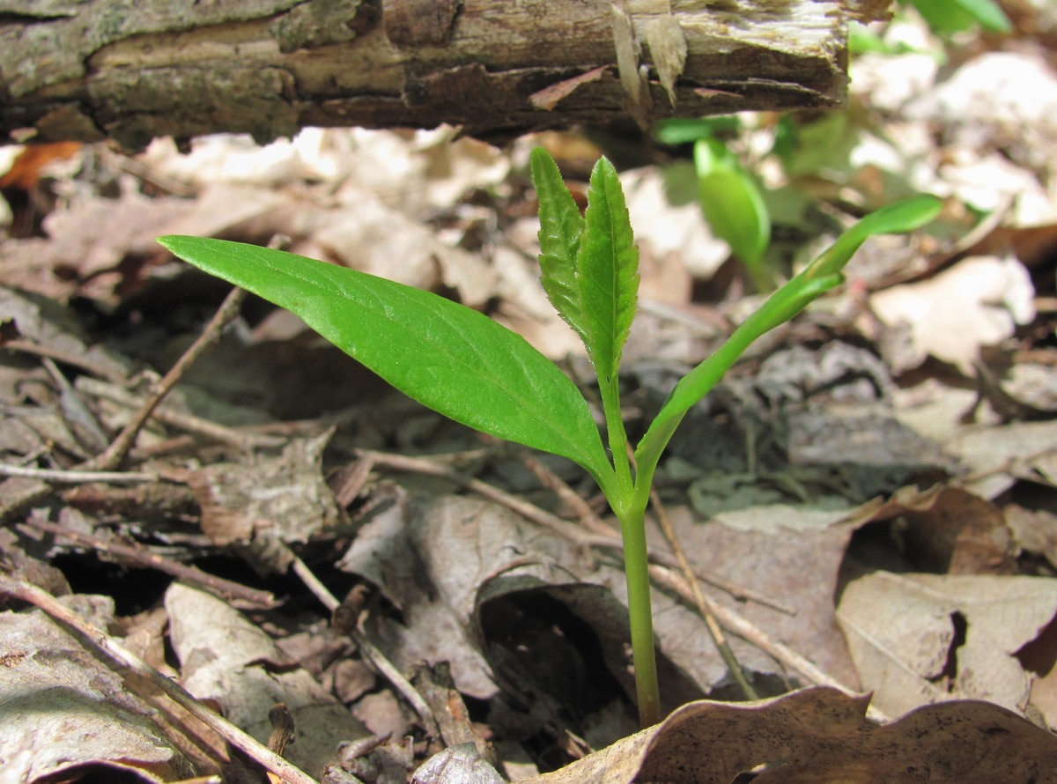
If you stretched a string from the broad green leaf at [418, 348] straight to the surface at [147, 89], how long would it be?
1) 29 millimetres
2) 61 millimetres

2)

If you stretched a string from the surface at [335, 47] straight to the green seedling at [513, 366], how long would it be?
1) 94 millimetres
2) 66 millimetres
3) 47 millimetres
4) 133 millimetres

3)

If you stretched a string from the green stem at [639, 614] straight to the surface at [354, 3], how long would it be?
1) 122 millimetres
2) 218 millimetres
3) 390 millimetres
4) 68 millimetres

4)

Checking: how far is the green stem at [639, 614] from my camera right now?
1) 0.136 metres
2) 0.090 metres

2)

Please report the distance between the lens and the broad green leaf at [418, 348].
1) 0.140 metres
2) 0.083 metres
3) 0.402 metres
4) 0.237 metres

2)

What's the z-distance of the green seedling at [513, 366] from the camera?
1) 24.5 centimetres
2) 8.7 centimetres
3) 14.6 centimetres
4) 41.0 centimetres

2)

